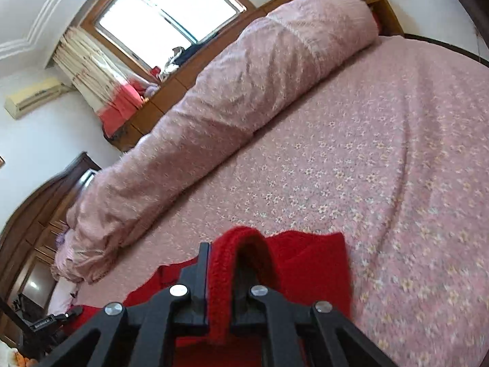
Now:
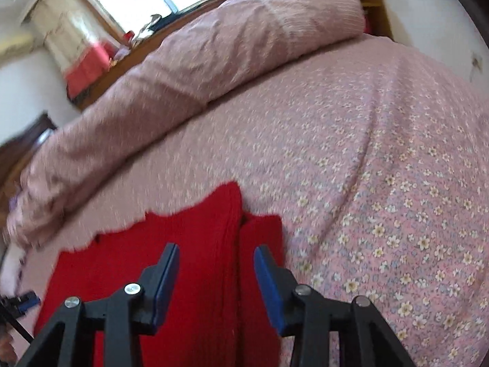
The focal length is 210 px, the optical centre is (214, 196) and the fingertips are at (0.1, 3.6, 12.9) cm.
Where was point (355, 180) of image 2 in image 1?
[400, 190]
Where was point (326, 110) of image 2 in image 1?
[365, 126]
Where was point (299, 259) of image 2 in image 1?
[362, 269]
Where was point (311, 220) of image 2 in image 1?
[368, 233]
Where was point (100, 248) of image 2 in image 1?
[163, 278]
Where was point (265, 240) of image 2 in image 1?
[334, 255]
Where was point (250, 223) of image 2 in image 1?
[316, 243]
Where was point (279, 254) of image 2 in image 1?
[346, 266]
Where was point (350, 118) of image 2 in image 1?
[387, 131]
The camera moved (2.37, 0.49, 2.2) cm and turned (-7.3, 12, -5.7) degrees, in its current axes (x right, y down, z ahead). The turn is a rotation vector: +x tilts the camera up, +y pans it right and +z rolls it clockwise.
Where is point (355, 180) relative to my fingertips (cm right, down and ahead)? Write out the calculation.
Same point in image 1: (400, 190)
Lens distortion: too large to triangulate
Depth ≈ 15.9 cm
Right of the camera ≈ 12.9 cm
Down from the camera ≈ -1.5 cm
Offset = (right, down, depth) - fingertips = (12.9, -1.5, 15.9) - (0.1, 3.6, 12.9) = (12.8, -5.1, 3.0) cm
Between the fingers? no
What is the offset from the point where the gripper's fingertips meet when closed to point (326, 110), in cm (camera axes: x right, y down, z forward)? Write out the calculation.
Same point in image 1: (365, 126)
Lens distortion: too large to triangulate
Depth ≈ 23.1 cm
Right of the camera ≈ 14.9 cm
Down from the camera ≈ -11.4 cm
Offset = (right, down, depth) - fingertips = (14.9, -11.4, 23.1) - (0.1, 3.6, 12.9) = (14.8, -15.0, 10.2) cm
Between the fingers? no
